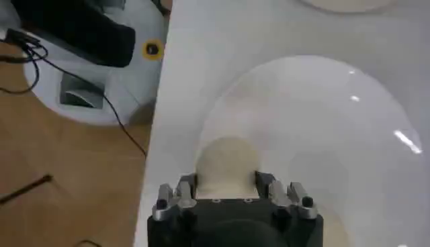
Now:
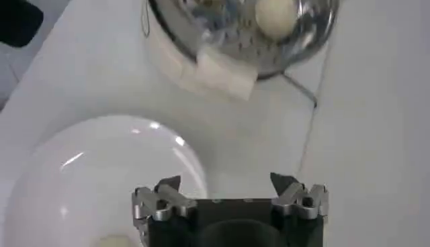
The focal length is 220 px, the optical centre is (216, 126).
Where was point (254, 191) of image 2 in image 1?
out of view
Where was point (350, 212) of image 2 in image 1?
out of view
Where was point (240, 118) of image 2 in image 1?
[418, 28]
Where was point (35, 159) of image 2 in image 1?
[206, 133]
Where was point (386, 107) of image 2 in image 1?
out of view
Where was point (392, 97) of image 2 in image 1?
out of view
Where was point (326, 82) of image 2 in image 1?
out of view
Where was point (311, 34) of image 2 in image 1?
out of view
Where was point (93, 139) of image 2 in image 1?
[255, 98]
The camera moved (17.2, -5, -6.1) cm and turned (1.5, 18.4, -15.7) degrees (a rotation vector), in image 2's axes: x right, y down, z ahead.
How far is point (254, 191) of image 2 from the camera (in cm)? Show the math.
Match in image 1: out of view, so can't triangulate
Estimated depth ≈ 49.5 cm
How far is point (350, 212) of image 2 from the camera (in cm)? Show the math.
Match in image 1: out of view, so can't triangulate
Estimated depth ≈ 59.5 cm
